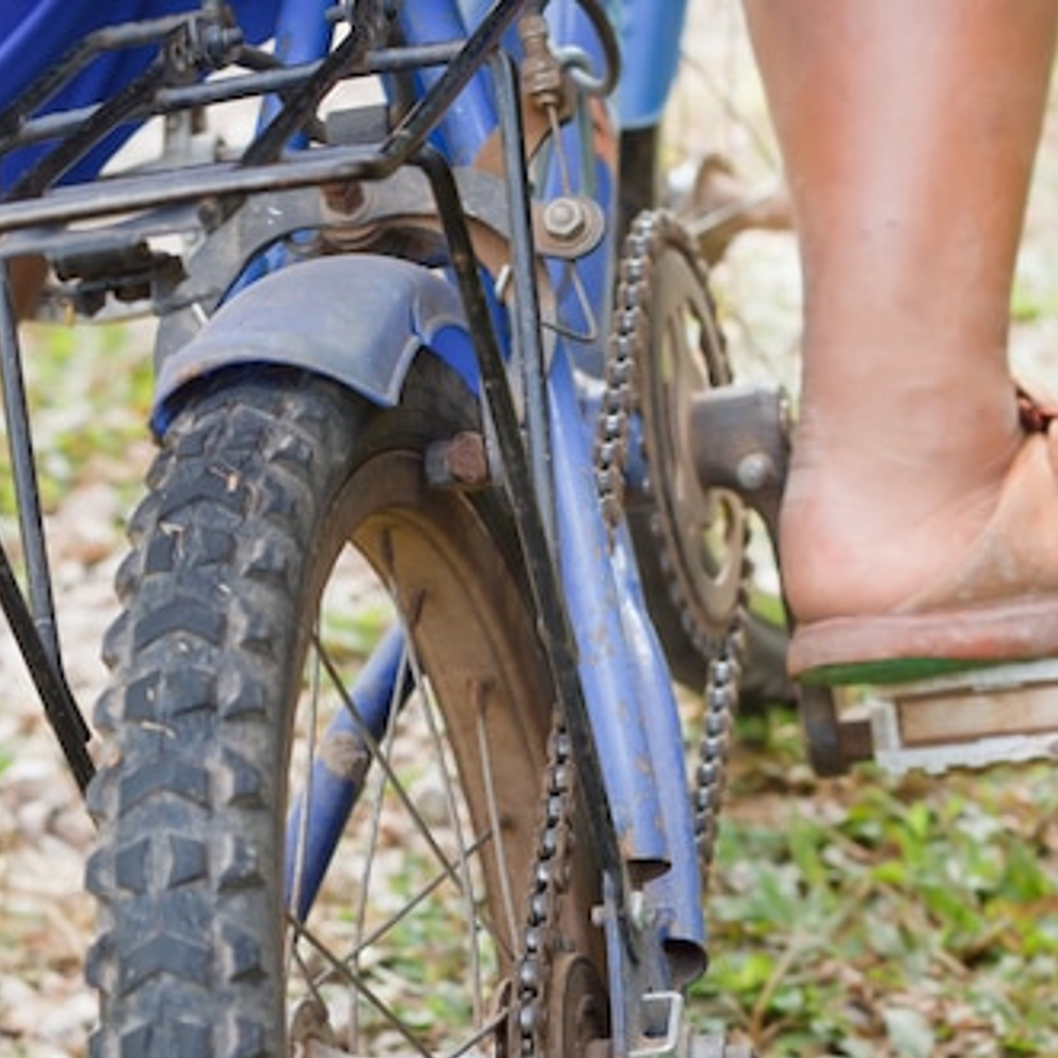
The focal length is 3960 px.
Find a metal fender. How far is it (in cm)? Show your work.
Position in the image: (327, 327)
Edge pixels: (167, 356), (458, 305)
Size in the image = √((458 − 167)² + (356 − 305)²) = 295 px
Actual size ≈ 7.6 cm
Distance from the camera = focal length × actual size / size in the image = 3960 × 7.6 / 295 = 102.0 cm
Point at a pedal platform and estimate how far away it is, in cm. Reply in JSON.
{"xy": [995, 717], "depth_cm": 122.7}
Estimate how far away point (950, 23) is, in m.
1.172
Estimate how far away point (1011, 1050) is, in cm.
153.9
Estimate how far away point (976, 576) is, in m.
1.194
